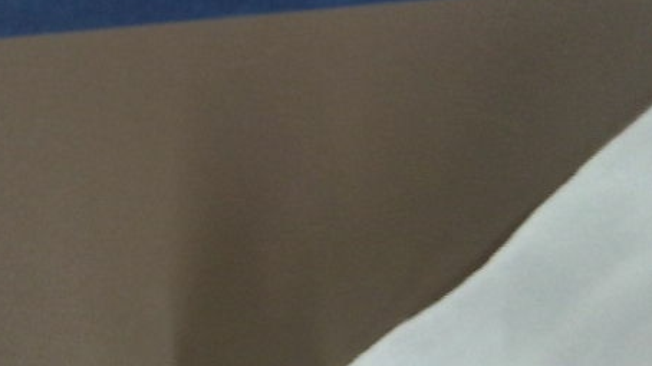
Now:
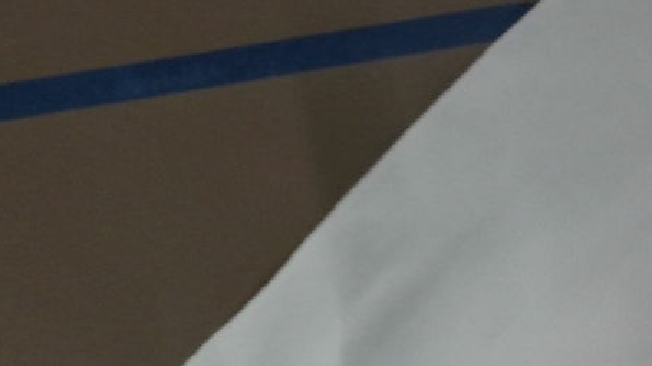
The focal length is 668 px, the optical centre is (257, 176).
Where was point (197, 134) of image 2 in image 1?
[408, 61]
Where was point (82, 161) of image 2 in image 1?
[254, 87]
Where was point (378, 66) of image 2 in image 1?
out of view
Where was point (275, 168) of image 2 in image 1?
[503, 115]
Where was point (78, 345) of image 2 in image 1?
[229, 329]
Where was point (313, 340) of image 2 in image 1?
[531, 341]
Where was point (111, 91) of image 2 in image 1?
out of view
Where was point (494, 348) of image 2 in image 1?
out of view
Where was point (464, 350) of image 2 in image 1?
out of view
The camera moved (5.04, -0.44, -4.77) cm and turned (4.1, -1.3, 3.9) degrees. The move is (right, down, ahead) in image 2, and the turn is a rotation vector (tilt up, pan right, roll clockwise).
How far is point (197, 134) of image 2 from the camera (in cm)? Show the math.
Same point in image 1: (408, 61)
Lens distortion: small
With the camera's turn undone = (408, 61) rotated by (-4.1, 1.3, -3.9) degrees = (416, 99)
Parallax in x = 416 − 197 = 219 px
Pixels from centre = 416 − 257 = 159 px
Depth = (focal length × move right − pixels from centre × move ahead) ÷ parallax = (668 × 5.04 − 159 × (-4.77)) ÷ 219 = (3366.72 − (-758.43)) ÷ 219 = 4125.15 ÷ 219 = 18.8 cm
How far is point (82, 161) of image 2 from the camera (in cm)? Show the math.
Same point in image 1: (254, 87)
Lens distortion: small
With the camera's turn undone = (254, 87) rotated by (-4.1, 1.3, -3.9) degrees = (265, 135)
Parallax in x = 265 − 82 = 183 px
Pixels from centre = 265 − 257 = 8 px
Depth = (focal length × move right − pixels from centre × move ahead) ÷ parallax = (668 × 5.04 − 8 × (-4.77)) ÷ 183 = (3366.72 − (-38.16)) ÷ 183 = 3404.88 ÷ 183 = 18.6 cm
